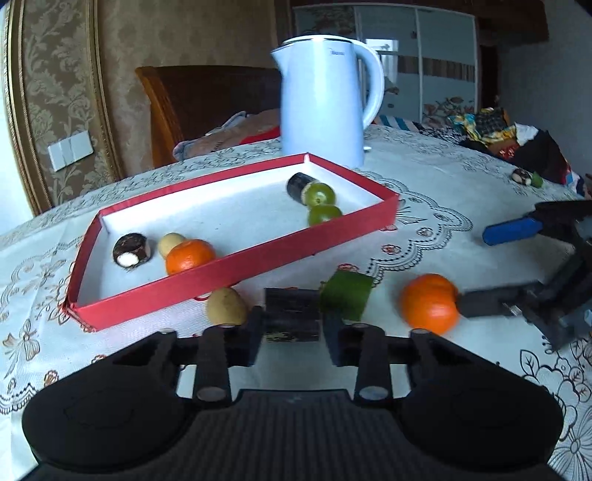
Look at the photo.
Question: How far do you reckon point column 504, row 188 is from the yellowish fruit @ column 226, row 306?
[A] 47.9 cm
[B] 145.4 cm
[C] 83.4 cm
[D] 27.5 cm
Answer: A

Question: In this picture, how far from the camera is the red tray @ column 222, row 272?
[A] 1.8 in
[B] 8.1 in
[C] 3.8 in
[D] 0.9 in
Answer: B

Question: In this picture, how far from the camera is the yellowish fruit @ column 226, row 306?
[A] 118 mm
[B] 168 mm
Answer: B

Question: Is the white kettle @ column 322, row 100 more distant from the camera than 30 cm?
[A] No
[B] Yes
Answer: B

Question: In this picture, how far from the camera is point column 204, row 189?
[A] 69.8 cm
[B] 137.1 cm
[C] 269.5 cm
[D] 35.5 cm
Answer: D

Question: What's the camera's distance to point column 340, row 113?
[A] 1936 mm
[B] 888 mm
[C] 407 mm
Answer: C

